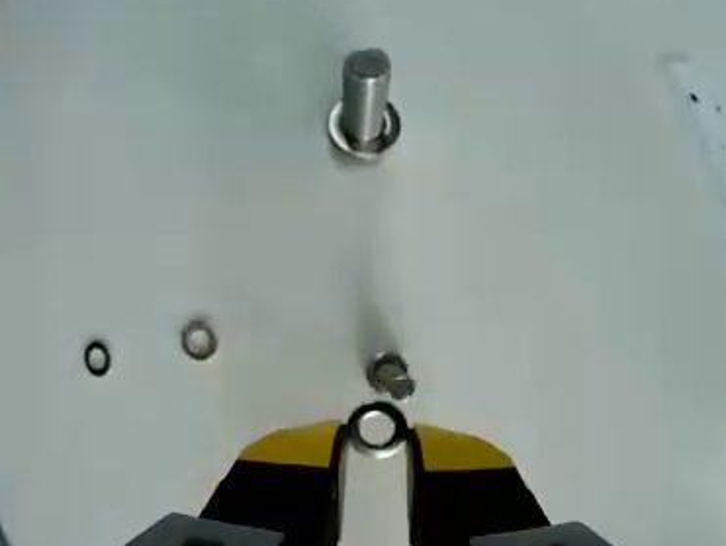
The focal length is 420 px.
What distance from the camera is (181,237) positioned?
0.647 ft

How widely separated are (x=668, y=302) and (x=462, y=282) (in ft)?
0.446

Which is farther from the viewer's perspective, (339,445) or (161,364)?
(161,364)

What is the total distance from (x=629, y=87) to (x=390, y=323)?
23.1cm

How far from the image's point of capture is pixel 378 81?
145 mm

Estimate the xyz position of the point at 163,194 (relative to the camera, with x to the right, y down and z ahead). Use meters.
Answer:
(-0.106, -0.041, 0.200)

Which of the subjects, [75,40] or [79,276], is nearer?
[79,276]

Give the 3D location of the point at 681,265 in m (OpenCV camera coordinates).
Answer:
(0.200, -0.002, 0.206)

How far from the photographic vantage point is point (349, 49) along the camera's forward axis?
218 millimetres

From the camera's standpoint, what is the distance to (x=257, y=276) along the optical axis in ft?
0.642

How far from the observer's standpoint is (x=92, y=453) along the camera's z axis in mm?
177

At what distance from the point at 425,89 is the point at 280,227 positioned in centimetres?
11.2

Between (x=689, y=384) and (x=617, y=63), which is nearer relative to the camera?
(x=689, y=384)

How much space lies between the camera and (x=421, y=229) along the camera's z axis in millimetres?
202

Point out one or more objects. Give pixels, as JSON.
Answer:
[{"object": "small bolt", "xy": [388, 378]}]

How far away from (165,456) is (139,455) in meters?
0.015

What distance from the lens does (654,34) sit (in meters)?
0.237

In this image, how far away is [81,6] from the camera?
22.3cm
